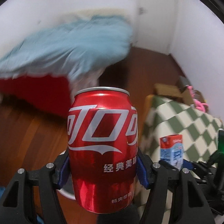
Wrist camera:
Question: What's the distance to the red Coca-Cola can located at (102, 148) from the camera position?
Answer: The depth is 7.4 centimetres.

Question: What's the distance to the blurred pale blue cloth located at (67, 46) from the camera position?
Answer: The depth is 40.8 centimetres.

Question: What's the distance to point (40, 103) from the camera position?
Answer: The depth is 75.7 centimetres.

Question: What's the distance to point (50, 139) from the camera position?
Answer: The depth is 75.1 centimetres.

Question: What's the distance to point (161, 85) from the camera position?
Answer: The depth is 90.2 centimetres.

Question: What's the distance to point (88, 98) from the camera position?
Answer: The depth is 8.3 centimetres.

